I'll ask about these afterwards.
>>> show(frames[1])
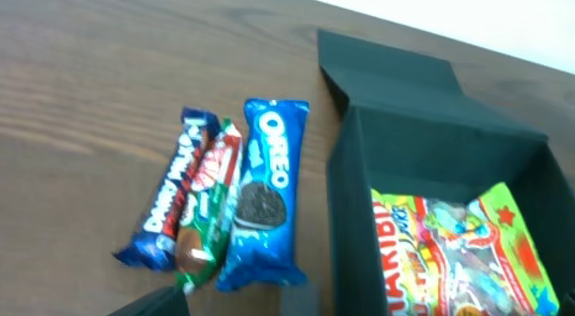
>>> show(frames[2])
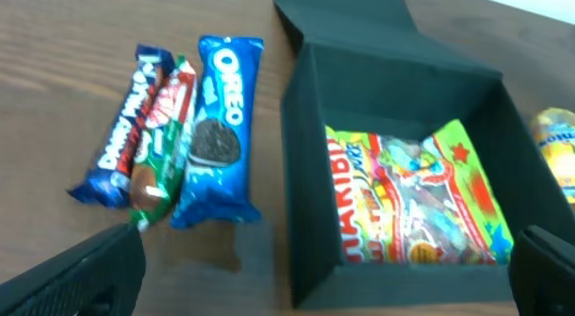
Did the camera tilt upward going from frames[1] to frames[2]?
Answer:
no
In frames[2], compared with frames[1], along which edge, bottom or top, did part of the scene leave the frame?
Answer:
top
